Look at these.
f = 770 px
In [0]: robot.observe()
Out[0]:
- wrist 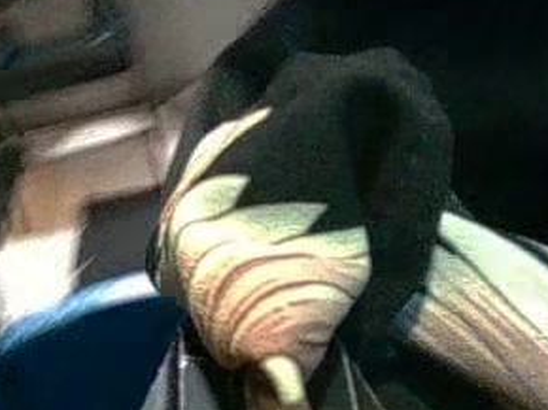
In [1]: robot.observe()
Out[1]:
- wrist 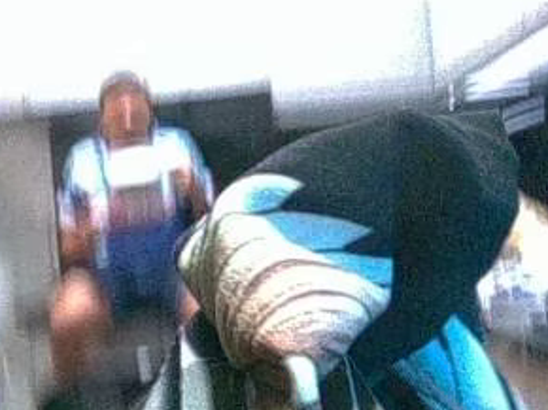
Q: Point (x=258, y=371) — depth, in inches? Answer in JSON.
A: {"value_in": 3}
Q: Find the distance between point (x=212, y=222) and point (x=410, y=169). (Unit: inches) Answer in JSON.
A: {"value_in": 1}
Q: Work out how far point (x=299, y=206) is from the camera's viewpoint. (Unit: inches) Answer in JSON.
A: {"value_in": 3}
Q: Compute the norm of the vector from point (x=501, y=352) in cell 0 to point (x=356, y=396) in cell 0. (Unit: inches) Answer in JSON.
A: {"value_in": 1}
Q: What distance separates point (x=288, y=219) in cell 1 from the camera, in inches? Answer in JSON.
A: {"value_in": 3}
